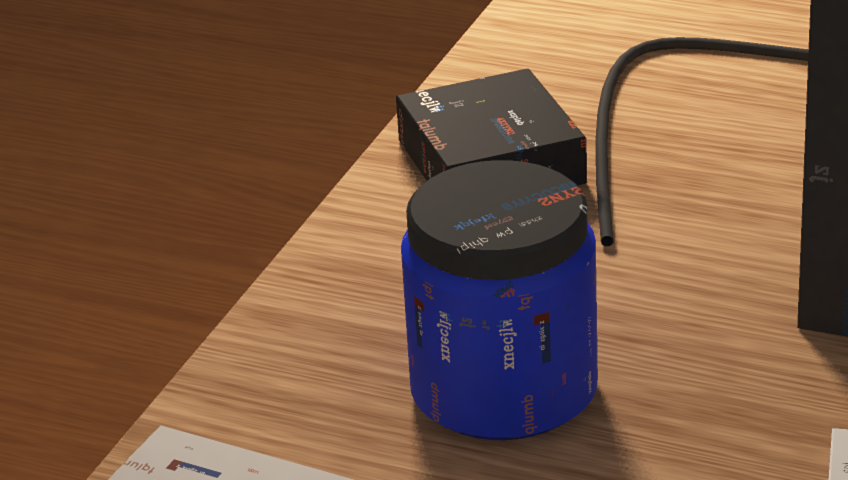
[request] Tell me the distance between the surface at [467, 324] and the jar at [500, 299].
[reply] It's about 0.02 m.
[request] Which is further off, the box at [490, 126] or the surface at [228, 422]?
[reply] I think the box at [490, 126].
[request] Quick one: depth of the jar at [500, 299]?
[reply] Roughly 0.97 m from the viewpoint.
